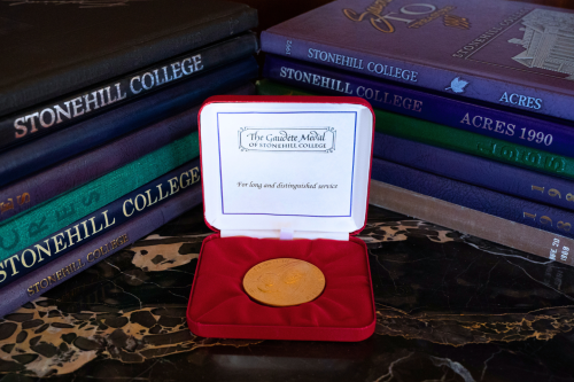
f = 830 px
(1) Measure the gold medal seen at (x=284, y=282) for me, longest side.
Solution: 1.9 inches
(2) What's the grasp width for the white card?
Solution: 4.1 inches
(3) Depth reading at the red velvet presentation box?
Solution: 20.9 inches
